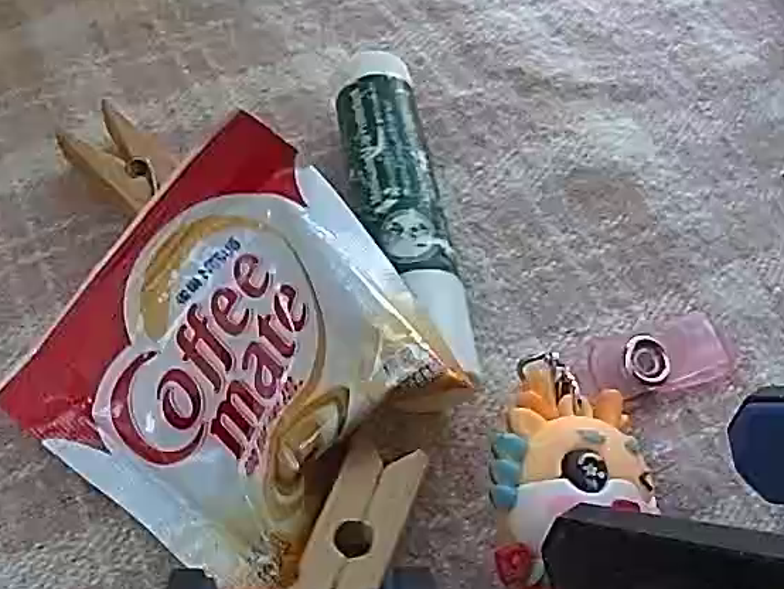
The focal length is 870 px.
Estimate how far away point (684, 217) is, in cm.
15.9
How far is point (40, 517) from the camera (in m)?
0.13
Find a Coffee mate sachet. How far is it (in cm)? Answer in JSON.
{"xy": [232, 373], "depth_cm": 12.8}
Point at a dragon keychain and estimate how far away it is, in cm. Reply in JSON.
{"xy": [580, 463], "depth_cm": 11.9}
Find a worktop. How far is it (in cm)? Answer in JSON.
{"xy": [600, 89], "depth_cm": 17.6}
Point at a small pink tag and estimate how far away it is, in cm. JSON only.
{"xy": [650, 354], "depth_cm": 14.7}
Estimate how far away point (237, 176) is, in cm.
13.4
